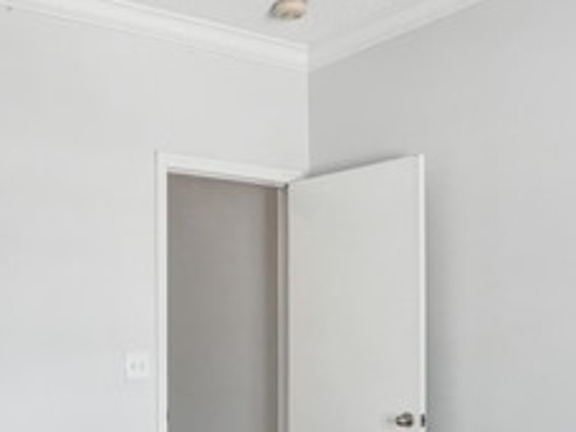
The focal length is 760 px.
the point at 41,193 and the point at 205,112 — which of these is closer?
the point at 41,193

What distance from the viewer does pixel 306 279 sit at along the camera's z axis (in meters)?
3.85

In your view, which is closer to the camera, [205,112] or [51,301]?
[51,301]

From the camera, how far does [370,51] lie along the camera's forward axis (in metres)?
3.94

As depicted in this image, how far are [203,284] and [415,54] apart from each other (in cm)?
181

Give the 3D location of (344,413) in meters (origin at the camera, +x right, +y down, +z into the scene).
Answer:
(0.25, 0.92, 3.60)

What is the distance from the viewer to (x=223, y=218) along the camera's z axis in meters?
4.66

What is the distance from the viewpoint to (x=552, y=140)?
3.29 metres

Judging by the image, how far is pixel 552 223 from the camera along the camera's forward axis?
10.6 feet

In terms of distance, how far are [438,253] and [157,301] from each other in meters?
1.24

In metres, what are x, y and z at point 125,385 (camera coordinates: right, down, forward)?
(-0.71, 0.74, 3.25)

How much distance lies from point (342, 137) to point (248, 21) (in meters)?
0.72

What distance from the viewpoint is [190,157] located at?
3632 mm

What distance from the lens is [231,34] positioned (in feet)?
12.6

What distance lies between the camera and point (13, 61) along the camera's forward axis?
3088 mm

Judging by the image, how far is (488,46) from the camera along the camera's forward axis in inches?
139

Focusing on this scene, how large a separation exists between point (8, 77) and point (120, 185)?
654 mm

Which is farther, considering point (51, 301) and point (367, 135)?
point (367, 135)

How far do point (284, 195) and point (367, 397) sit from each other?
1134 millimetres

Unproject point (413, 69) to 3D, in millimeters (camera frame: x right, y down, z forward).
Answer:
(516, -631, 3769)

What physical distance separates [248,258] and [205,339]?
0.61 meters
